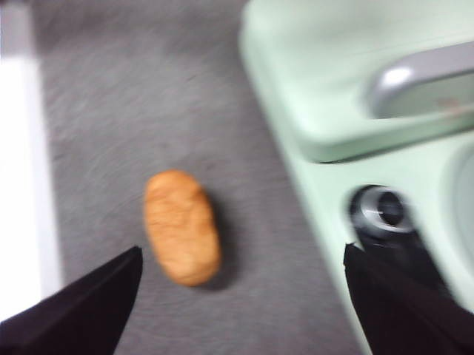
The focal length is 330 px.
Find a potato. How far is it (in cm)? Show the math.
Position in the image: (183, 238)
Endpoints: (166, 171), (195, 284)
Apparent size = √((195 − 166)² + (284 − 171)²) = 117 px
Physical size ≈ 9.2 cm
Depth = focal length × physical size / apparent size = 330 × 9.2 / 117 = 25.9 cm
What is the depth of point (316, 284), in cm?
28.2
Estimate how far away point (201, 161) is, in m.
0.326
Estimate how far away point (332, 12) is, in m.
0.297
